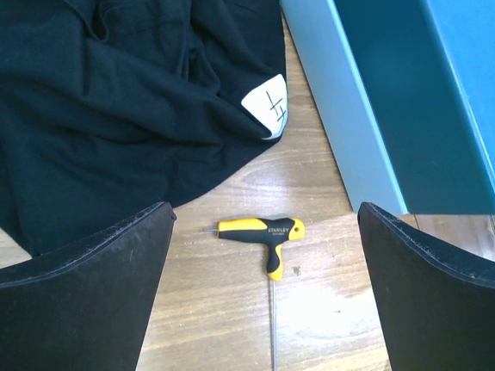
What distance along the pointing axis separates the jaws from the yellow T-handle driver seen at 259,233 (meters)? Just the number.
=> 0.063
